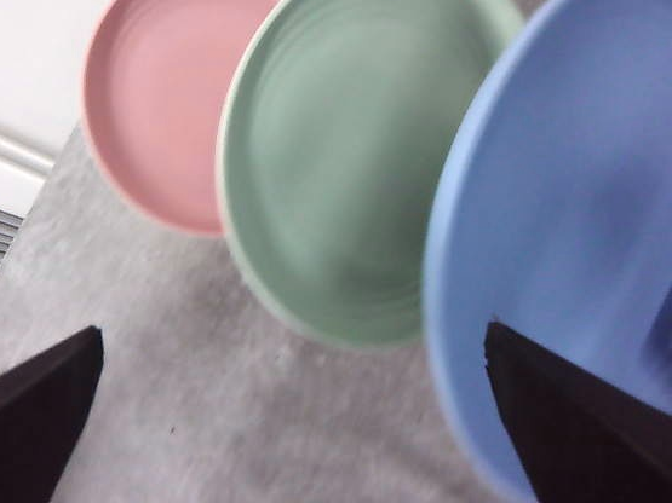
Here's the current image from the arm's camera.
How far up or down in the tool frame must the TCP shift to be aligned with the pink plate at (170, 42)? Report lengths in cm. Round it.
up by 4 centimetres

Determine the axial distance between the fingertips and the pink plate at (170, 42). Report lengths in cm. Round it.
31 centimetres

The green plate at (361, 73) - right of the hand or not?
yep

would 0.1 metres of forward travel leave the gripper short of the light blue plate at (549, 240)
nope

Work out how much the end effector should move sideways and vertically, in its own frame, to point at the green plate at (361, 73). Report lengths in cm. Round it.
right by 3 centimetres; up by 4 centimetres

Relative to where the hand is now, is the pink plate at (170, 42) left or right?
left

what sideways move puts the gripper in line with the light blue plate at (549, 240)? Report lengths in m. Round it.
right by 0.09 metres

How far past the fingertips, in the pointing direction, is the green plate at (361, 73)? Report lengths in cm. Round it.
18 centimetres

